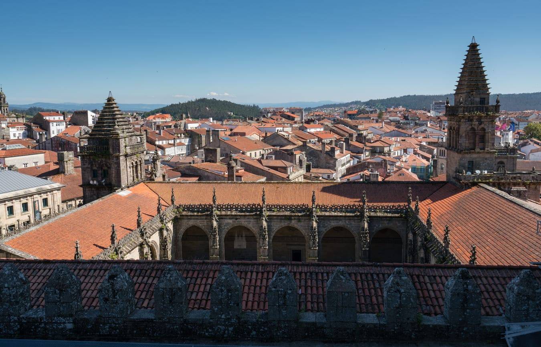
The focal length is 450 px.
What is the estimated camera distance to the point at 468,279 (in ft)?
30.0

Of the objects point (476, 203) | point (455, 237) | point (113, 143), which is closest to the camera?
point (455, 237)

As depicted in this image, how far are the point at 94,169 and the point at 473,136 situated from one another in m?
30.2

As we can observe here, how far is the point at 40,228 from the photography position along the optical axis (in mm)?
23484

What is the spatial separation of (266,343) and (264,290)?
3.16 metres

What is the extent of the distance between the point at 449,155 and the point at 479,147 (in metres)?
2.75

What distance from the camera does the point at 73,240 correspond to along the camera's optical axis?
23312 millimetres

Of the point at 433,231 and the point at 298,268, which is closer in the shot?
the point at 298,268

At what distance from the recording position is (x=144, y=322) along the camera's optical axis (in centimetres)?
946

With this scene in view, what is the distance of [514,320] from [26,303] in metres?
10.0

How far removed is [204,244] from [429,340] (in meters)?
28.7

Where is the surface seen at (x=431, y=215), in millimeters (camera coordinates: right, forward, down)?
(10616, 29812, 2776)

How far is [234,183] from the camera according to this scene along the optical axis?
38.8m

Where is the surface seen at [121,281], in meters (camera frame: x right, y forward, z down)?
(-3.09, 9.37, 2.23)

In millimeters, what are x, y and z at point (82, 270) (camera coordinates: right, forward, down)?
(-5566, 13367, 2869)

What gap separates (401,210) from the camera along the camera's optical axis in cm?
3300

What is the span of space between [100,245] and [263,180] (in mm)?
32241

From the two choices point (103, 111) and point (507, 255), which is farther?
point (103, 111)

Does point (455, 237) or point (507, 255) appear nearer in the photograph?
point (507, 255)

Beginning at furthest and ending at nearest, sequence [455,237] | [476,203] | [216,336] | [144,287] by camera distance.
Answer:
1. [476,203]
2. [455,237]
3. [144,287]
4. [216,336]

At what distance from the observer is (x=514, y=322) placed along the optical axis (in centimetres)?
898

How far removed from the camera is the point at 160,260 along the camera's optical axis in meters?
14.1

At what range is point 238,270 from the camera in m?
13.2
